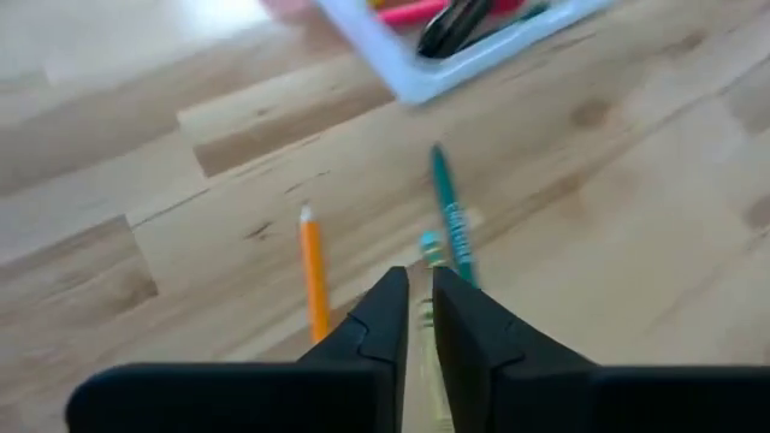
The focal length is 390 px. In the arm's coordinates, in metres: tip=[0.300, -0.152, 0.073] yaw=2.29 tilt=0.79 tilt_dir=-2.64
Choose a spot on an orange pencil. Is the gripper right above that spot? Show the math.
Orange pencil: pixel (313, 268)
Spot straight below the gripper: (376, 327)
Offset right in the image ≈ -0.030 m
Offset up in the image ≈ 0.025 m
Image right, in the arm's axes = (cos(yaw), sin(yaw)) = (cos(2.29), sin(2.29)) = (-0.659, 0.752)
Image up, in the arm's axes = (-sin(yaw), cos(yaw)) = (-0.752, -0.659)
Move = offset right · image right + offset up · image up = -0.030 · (-0.659, 0.752) + 0.025 · (-0.752, -0.659) = (0.001, -0.039) m
Target = tip + move = (0.300, -0.152) + (0.001, -0.039) = (0.301, -0.191) m
Distance to move = √(0.001² + (-0.039)²) = 0.039 m
Lined up (within 0.02 m)? 0.039 ≥ 0.02, so no
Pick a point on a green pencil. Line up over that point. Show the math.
Green pencil: pixel (450, 217)
Spot straight below the gripper: (376, 327)
Offset right in the image ≈ 0.037 m
Offset up in the image ≈ 0.055 m
Image right, in the arm's axes = (cos(yaw), sin(yaw)) = (cos(2.29), sin(2.29)) = (-0.659, 0.752)
Image up, in the arm's axes = (-sin(yaw), cos(yaw)) = (-0.752, -0.659)
Move = offset right · image right + offset up · image up = 0.037 · (-0.659, 0.752) + 0.055 · (-0.752, -0.659) = (-0.066, -0.008) m
Target = tip + move = (0.300, -0.152) + (-0.066, -0.008) = (0.234, -0.160) m
Distance to move = √((-0.066)² + (-0.008)²) = 0.066 m
Lined up before moving (within 0.02 m)? 0.066 ≥ 0.02, so no
